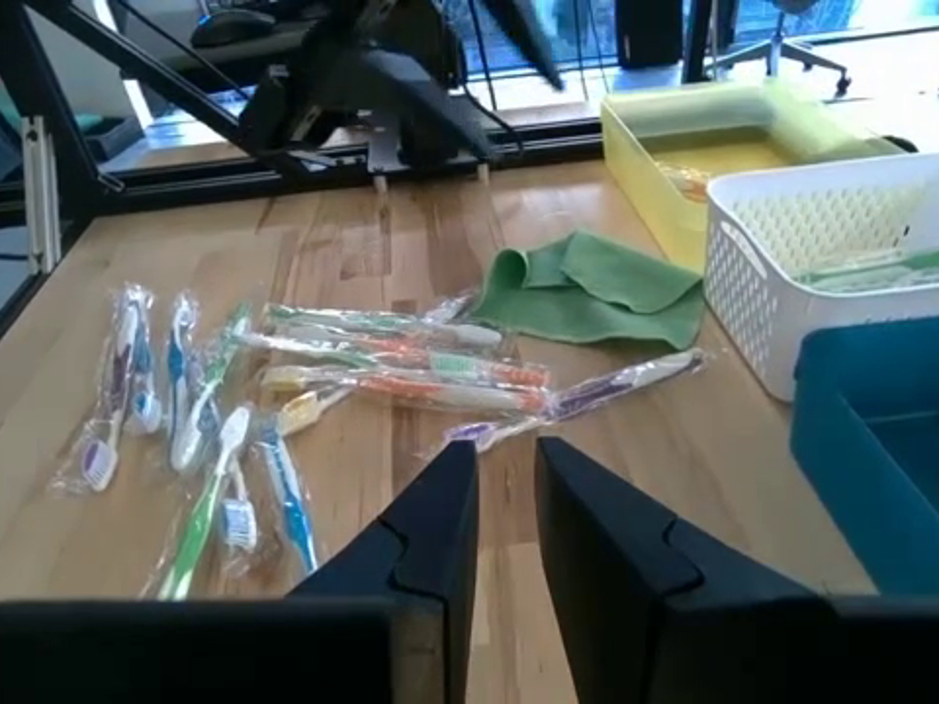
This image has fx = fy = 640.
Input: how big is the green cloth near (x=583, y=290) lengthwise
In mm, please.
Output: approximately 155 mm
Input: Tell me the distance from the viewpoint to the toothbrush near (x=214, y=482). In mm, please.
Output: approximately 350 mm
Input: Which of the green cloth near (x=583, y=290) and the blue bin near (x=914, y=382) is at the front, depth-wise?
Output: the blue bin
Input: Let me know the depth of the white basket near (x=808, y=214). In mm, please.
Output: approximately 440 mm
